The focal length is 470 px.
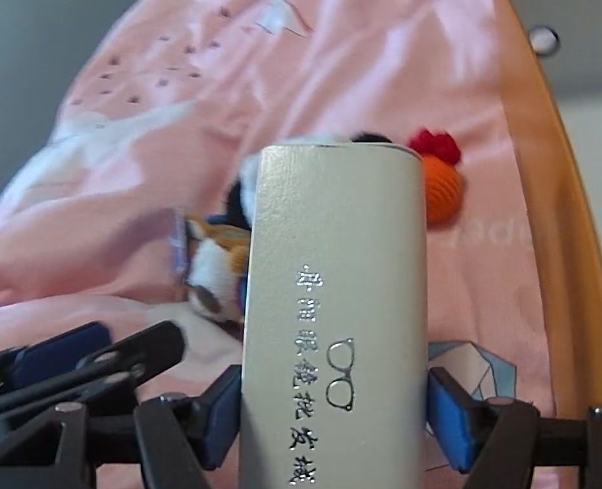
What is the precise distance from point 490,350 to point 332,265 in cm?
14.7

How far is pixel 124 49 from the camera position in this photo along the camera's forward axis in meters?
0.597

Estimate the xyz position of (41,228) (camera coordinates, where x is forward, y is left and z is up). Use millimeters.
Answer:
(318, 190, 13)

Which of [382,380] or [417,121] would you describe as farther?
[417,121]

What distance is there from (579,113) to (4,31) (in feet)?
5.237

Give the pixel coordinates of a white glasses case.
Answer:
(334,313)

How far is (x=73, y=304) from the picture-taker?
28.3cm

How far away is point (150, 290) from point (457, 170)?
0.716ft

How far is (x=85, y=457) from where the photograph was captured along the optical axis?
70 millimetres

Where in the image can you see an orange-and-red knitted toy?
(443,190)

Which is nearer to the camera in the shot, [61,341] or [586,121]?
[61,341]

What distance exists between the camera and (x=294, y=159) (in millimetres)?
138

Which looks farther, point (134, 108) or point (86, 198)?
point (134, 108)

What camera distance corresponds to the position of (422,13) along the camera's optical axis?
36.2 cm

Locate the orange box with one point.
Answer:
(558, 165)

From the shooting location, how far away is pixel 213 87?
46.4 centimetres

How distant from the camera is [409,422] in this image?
4.72 inches

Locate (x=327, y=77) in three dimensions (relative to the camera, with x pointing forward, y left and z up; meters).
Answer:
(0.360, -0.020, 0.130)

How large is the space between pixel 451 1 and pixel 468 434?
1.214ft

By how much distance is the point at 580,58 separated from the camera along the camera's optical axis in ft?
0.907
